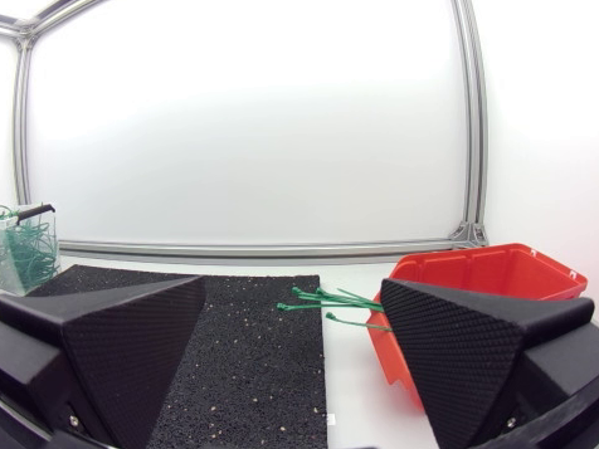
In camera coordinates, the spot at pixel (384, 223) has a depth of sixty-three centimetres.
Straight-line distance, the spot at pixel (409, 210) to the red box located at (478, 282): thirty-two centimetres.
The estimated depth of the red box located at (478, 282) from the camera is thirty-two centimetres.
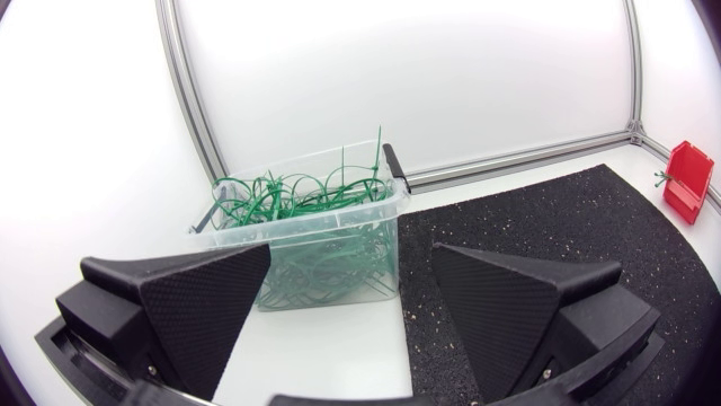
In camera coordinates, the spot at pixel (404, 237) has a depth of forty-two centimetres.
Straight-line distance, the spot at pixel (258, 238) to the spot at pixel (479, 277): twenty-three centimetres.
The estimated depth of the spot at pixel (479, 277) from the camera is eight centimetres.
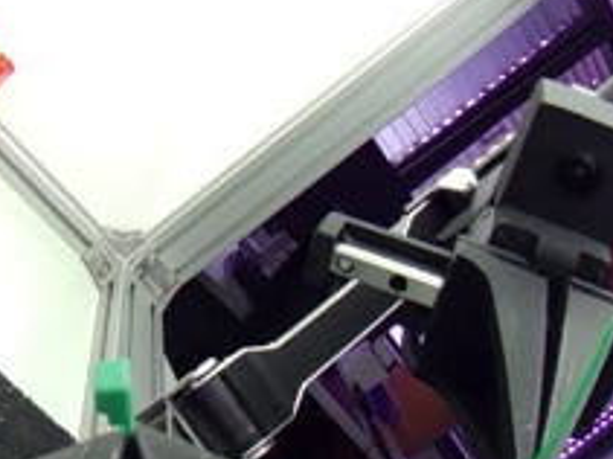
In camera coordinates, the spot at pixel (74, 260) has a depth of seventy-nine centimetres.
Straight-line distance, the spot at pixel (178, 451) to the spot at pixel (213, 155): seventy-eight centimetres.
The estimated depth of the spot at pixel (178, 451) from the camera is nine centimetres.
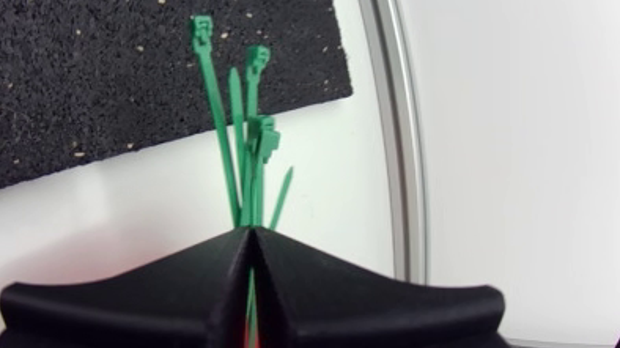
In camera coordinates, the spot at pixel (194, 170) has a depth of twenty-one centimetres.
Straight-line distance, the spot at pixel (194, 170) to the spot at pixel (526, 175): thirty-six centimetres.
The estimated depth of the spot at pixel (232, 136) from the camera is twenty-two centimetres.
